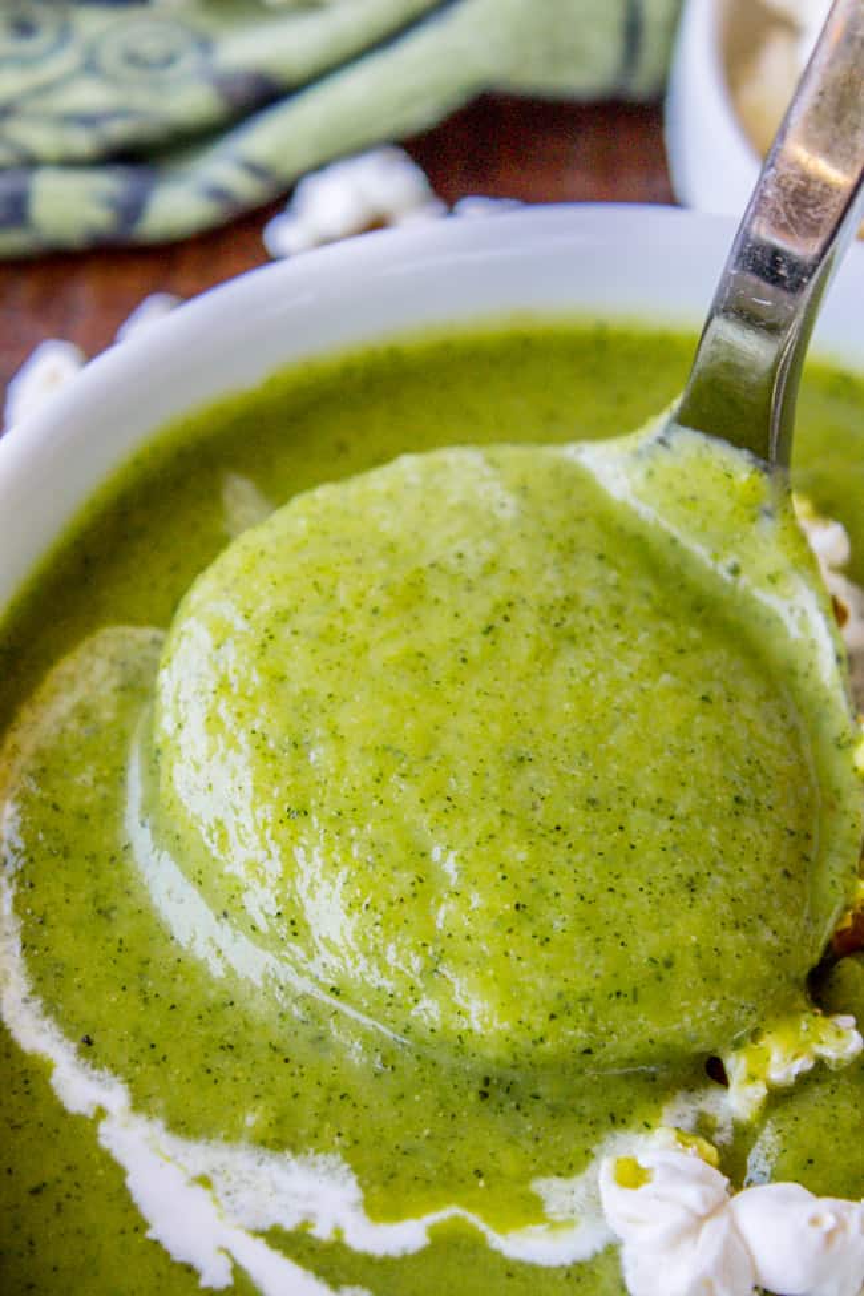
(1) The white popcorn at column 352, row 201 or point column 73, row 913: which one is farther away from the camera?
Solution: the white popcorn at column 352, row 201
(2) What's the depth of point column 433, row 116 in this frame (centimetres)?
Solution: 32.5 centimetres
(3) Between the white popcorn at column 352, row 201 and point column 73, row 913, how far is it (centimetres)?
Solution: 12.3 centimetres
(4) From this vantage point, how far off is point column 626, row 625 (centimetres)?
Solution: 24.8 centimetres
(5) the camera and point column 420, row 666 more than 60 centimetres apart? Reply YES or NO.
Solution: NO
